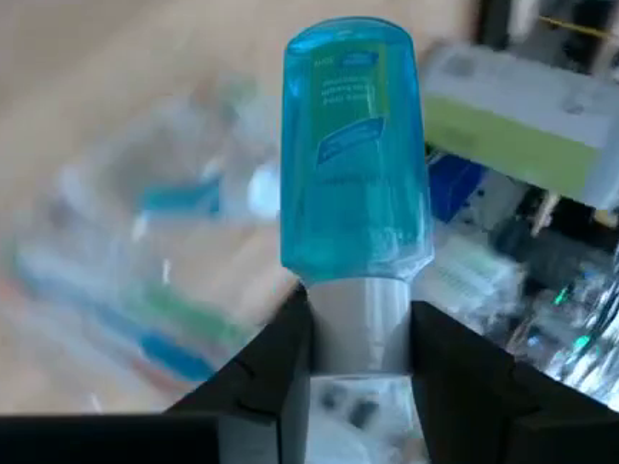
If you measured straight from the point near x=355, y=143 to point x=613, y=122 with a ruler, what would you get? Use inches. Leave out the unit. 15.0
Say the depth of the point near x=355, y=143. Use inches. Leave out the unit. 3.8
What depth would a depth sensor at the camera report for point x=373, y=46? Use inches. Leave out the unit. 4.0
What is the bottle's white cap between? The white cap is between the two black fingers of the gripper.
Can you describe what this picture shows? A black gripper holds a clear blue bottle upside down by its white cap, above a blurry tan surface with plastic-looking items on the left and a clutter of objects on the right.
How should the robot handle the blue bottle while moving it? Keep a firm but gentle grip on the cap and move slowly so the bottle doesn't slip or its cap come open.
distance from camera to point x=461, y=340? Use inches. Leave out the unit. 3.2
